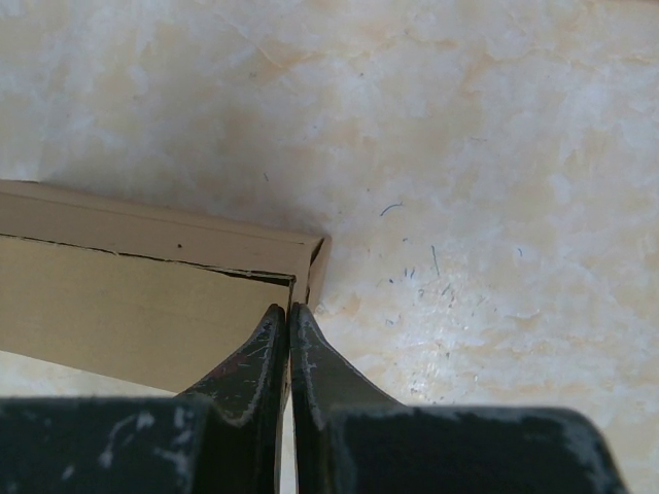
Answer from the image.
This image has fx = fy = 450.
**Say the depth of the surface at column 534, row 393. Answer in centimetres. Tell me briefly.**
Looks like 37.2 cm.

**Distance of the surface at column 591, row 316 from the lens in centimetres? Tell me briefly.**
Maybe 36.5 cm.

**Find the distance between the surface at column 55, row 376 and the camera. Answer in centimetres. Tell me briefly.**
Close to 38.7 cm.

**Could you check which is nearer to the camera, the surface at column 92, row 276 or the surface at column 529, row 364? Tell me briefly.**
It's the surface at column 92, row 276.

